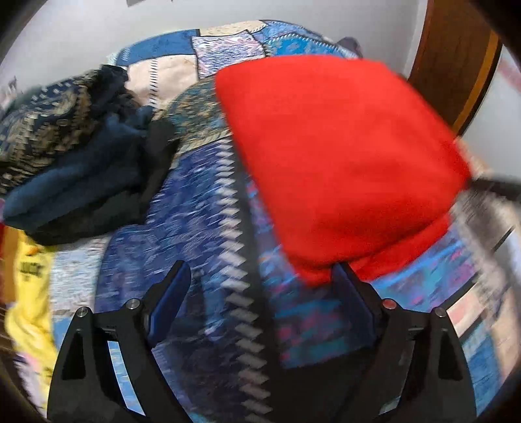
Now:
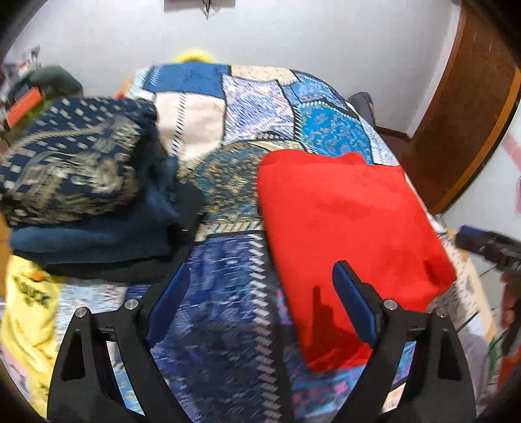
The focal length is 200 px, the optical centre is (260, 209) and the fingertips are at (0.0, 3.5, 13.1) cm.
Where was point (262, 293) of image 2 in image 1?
[231, 191]
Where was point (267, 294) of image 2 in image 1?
[236, 190]
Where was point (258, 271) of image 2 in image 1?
[225, 170]
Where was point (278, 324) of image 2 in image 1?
[252, 224]
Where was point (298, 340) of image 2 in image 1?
[281, 240]
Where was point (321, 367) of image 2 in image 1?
[318, 277]
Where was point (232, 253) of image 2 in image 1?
[200, 161]
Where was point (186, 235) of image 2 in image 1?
[156, 162]
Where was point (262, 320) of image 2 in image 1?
[230, 221]
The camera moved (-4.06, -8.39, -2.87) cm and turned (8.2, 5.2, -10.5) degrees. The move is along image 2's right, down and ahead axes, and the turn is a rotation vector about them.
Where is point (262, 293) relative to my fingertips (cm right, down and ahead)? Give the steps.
Same point in image 1: (231, 191)
Lens distortion: too large to triangulate
Depth by eye: about 19.2 cm
Right of the camera: about 0.2 cm
Down from the camera: about 8.7 cm
Offset = (right, down, depth) - fingertips = (0.2, 8.7, 19.2) - (0.0, 3.5, 13.1) = (0.2, 5.2, 6.1) cm
Would closing now pinch that exact spot? no
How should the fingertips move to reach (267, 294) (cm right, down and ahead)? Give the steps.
Same point in image 1: (236, 190)
Lens distortion: too large to triangulate
Depth by eye: about 19.2 cm
Right of the camera: about 0.7 cm
Down from the camera: about 8.7 cm
Offset = (right, down, depth) - fingertips = (0.7, 8.7, 19.2) - (0.0, 3.5, 13.1) = (0.7, 5.2, 6.1) cm
Would closing now pinch that exact spot? no
